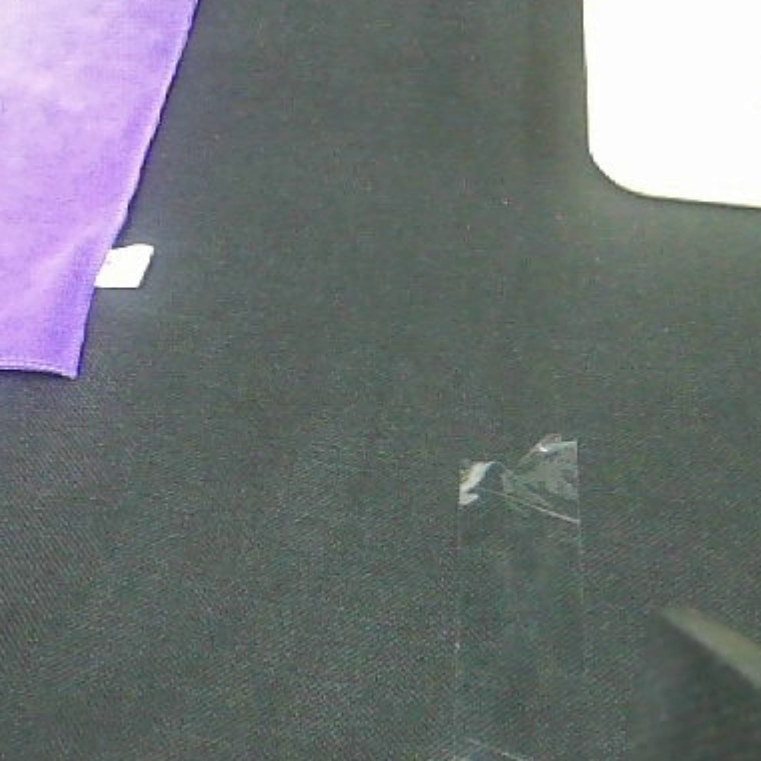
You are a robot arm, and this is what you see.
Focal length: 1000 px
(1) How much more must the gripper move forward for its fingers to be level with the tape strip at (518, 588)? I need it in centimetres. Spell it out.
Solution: Twenty-one centimetres.
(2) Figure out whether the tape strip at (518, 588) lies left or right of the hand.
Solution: Right.
